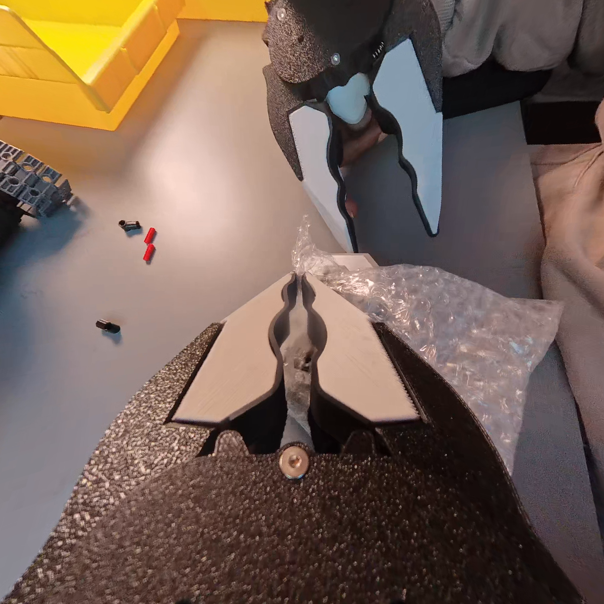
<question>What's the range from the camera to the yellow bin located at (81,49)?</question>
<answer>From the viewpoint of this photo, the yellow bin located at (81,49) is 33.6 cm away.</answer>
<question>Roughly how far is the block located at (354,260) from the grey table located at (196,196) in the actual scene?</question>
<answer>As the crow flies, the block located at (354,260) to the grey table located at (196,196) is 17.5 cm.</answer>
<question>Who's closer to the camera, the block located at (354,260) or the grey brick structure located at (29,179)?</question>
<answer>Of the two, the block located at (354,260) and the grey brick structure located at (29,179), the one nearest the camera is the block.</answer>
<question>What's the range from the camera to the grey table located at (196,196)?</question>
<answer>The distance between the lens and the grey table located at (196,196) is 24.7 cm.</answer>
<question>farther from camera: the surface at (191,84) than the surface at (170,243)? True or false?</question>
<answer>true</answer>
